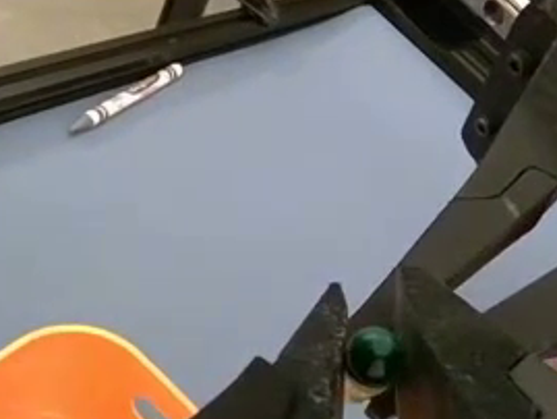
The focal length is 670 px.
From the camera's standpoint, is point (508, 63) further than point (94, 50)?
No

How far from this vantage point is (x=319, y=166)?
40.9 cm

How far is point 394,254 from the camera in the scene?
390 millimetres

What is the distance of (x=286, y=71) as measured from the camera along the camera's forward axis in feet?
1.489

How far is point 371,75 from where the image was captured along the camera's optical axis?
0.493 metres

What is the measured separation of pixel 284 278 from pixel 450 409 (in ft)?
0.928

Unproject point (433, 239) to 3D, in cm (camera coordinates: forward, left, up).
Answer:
(12.5, -2.9, -0.5)

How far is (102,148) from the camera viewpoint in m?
0.348

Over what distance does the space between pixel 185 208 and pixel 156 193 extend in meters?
0.017

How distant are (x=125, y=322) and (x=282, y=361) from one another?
23.5 cm

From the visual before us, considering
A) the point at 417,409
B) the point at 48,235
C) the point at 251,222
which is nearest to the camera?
the point at 417,409

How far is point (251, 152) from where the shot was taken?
0.392m

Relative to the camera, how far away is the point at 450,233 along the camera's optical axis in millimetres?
125

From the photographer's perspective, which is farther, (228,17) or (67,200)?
(228,17)

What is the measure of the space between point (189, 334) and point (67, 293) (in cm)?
5.7

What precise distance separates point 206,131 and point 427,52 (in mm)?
239

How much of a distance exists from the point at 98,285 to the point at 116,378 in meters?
0.079

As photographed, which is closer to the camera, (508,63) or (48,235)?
(508,63)

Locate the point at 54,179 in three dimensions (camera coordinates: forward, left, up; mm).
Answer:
(324, 109, 15)

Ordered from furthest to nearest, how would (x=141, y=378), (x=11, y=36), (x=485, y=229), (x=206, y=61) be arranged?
(x=11, y=36)
(x=206, y=61)
(x=141, y=378)
(x=485, y=229)

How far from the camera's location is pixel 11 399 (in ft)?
0.744

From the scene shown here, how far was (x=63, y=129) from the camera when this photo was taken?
1.132ft

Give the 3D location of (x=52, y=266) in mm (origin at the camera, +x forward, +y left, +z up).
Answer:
(297, 100, -25)
